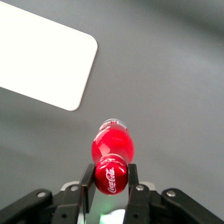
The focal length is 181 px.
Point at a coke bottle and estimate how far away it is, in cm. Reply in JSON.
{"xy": [112, 148], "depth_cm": 17.4}
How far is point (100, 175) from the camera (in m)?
0.13
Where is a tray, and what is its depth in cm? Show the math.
Position in the image: (34, 62)
Opposite edges: (19, 93), (45, 18)
Size in the image = sqrt((45 - 19)^2 + (93 - 18)^2) = 79 px
True size ≈ 26.1 cm
Depth = focal length * true size / size in the image = 181 * 26.1 / 79 = 59.8 cm
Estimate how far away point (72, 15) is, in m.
0.57
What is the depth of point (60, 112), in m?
0.62
